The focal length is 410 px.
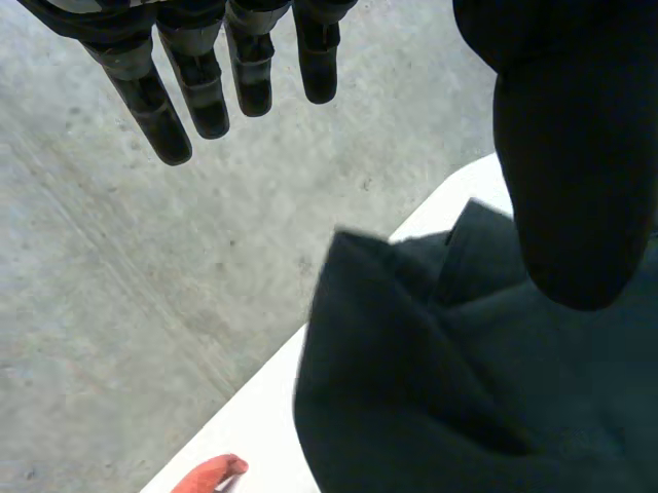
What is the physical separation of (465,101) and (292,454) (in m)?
0.892

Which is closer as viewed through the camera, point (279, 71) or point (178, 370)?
point (178, 370)

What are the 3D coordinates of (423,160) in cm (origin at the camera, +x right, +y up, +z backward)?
(19.6, 18.8, -84.9)

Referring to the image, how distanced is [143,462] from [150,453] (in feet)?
0.040

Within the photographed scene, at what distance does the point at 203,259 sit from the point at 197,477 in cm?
30.7

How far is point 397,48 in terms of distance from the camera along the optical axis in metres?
0.867

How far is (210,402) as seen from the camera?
54.4 cm

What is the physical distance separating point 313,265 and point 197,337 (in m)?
0.213

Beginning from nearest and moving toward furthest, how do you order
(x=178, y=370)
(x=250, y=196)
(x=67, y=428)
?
(x=67, y=428), (x=178, y=370), (x=250, y=196)

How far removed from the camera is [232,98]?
0.635m

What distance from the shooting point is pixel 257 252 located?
618 mm

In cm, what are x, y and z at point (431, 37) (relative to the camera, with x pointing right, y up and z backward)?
(23.6, 49.7, -93.5)

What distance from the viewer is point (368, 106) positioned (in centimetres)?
79.3

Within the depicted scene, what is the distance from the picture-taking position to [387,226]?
764 mm

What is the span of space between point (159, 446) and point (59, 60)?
0.512 metres

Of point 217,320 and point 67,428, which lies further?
point 217,320

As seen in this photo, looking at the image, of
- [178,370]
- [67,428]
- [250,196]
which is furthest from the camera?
[250,196]

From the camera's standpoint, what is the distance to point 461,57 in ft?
3.230

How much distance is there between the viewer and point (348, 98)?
2.522ft

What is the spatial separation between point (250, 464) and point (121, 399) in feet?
0.722

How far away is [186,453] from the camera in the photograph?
19.24 inches

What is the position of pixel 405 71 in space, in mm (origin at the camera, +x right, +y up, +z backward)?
(163, 386, -867)

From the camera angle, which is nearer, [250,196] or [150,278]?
[150,278]
